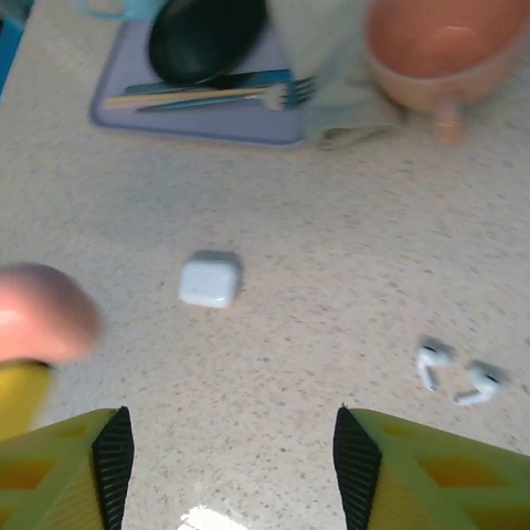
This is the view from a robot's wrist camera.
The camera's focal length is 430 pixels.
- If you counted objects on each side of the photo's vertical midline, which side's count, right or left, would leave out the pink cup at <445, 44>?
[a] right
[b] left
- b
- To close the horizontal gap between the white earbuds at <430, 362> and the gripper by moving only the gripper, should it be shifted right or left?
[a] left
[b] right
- b
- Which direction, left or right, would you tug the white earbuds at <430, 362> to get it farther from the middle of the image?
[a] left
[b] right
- b
